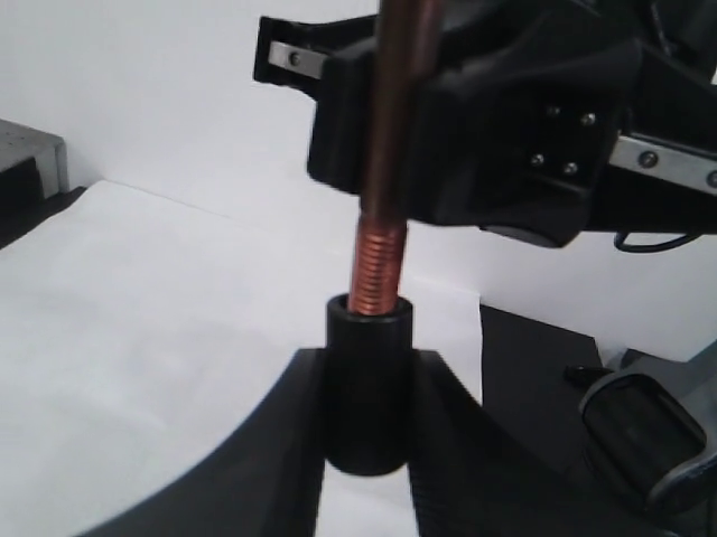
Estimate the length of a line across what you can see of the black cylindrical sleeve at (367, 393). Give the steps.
Physical size: about 3.2 cm
Edge pixels: (363, 475), (371, 316)
Size in the image = sqrt((371 - 363)^2 + (475 - 316)^2) = 159 px
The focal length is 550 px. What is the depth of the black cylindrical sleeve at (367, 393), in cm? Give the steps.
Depth = focal length * physical size / size in the image = 550 * 3.2 / 159 = 11.1 cm
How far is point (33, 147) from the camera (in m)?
0.70
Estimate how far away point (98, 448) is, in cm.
47.6
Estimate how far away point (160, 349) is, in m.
0.57
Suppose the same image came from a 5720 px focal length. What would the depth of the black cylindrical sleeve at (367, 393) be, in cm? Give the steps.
Depth = focal length * physical size / size in the image = 5720 * 3.2 / 159 = 115.1 cm
